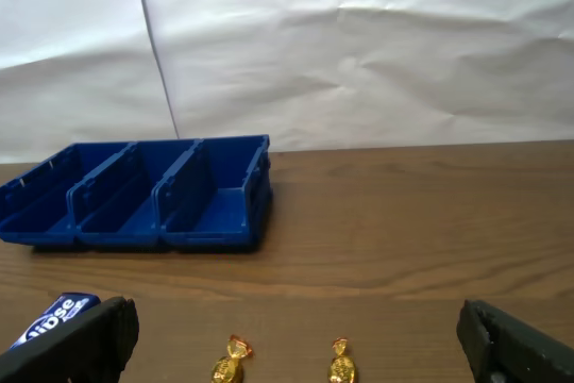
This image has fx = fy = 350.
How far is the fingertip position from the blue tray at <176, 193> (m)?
About 0.329 m
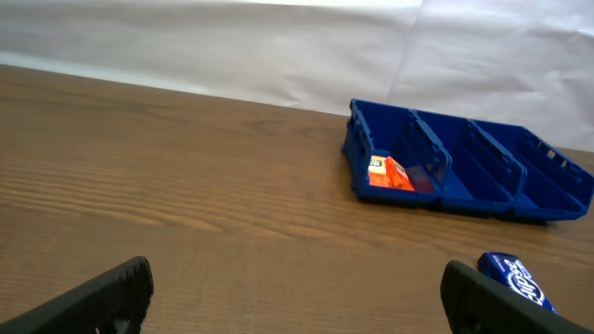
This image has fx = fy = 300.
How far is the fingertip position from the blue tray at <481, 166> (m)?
About 0.435 m
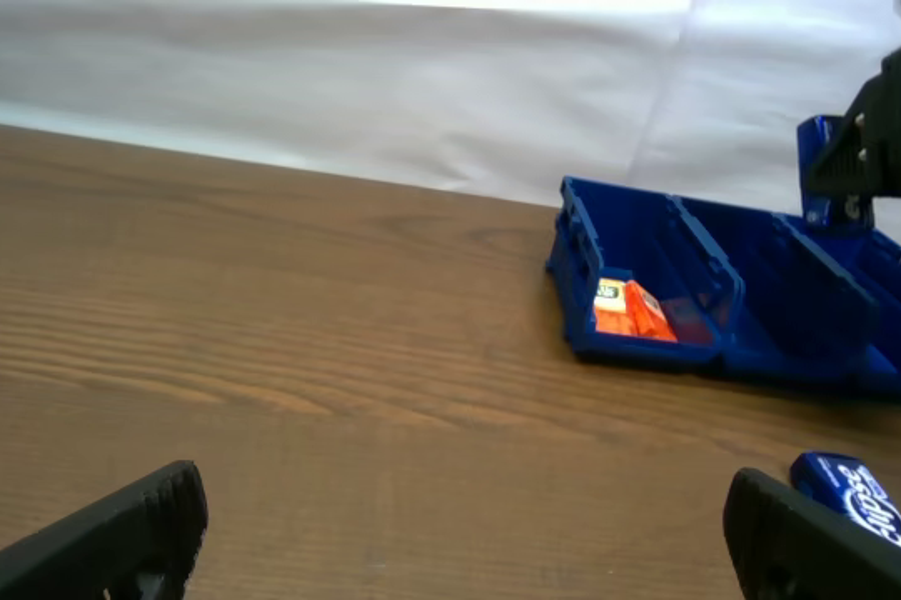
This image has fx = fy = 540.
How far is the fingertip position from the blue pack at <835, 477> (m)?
About 0.305 m
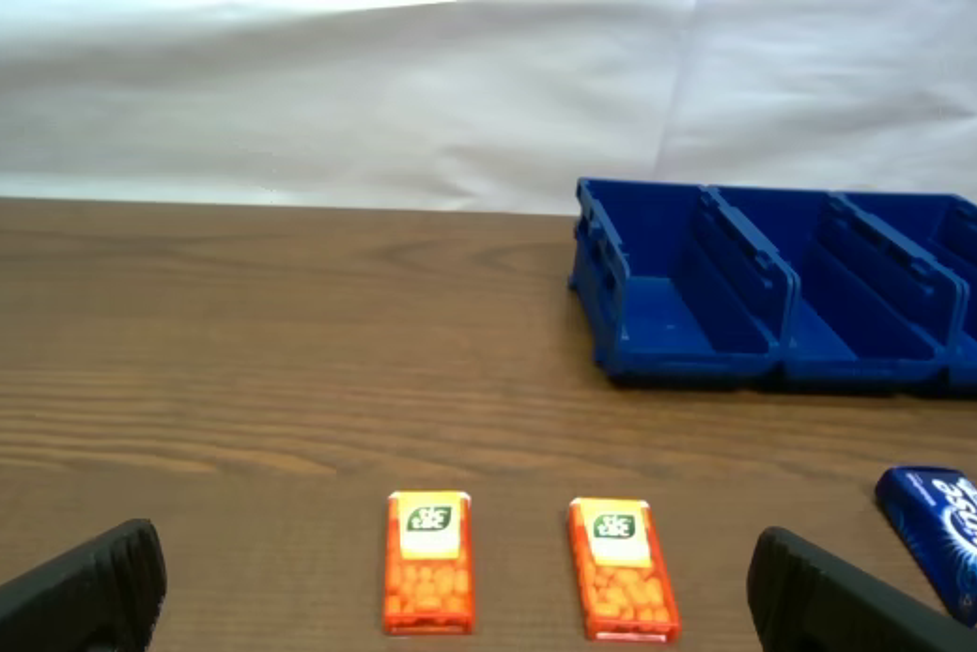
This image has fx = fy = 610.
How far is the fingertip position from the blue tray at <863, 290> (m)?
About 0.435 m
